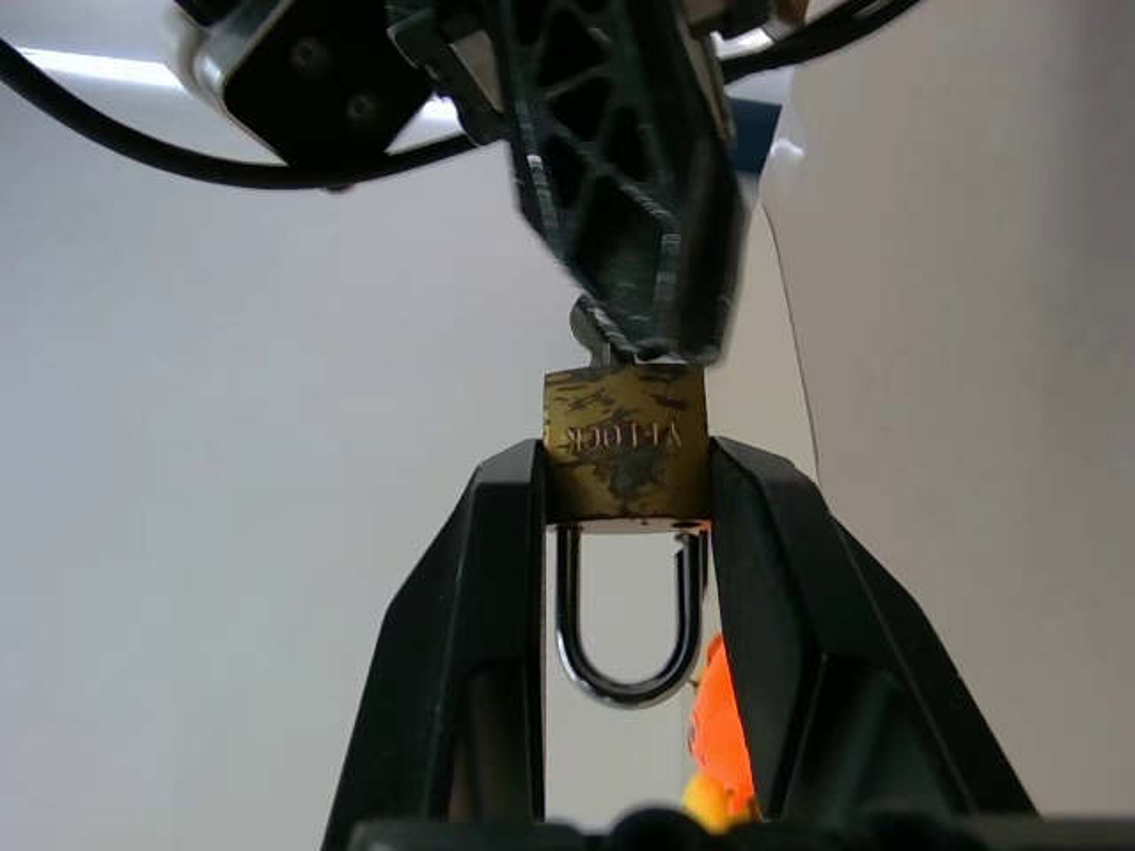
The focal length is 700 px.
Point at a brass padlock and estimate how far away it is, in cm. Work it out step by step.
Location: (625, 426)
Edges: (622, 366), (630, 529)
Size in the image = sqrt((630 - 622)^2 + (529 - 366)^2) = 163 px
Physical size ≈ 2.3 cm
Depth = focal length * physical size / size in the image = 700 * 2.3 / 163 = 9.9 cm
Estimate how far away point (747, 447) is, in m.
0.096
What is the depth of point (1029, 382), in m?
0.214
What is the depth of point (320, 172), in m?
0.157
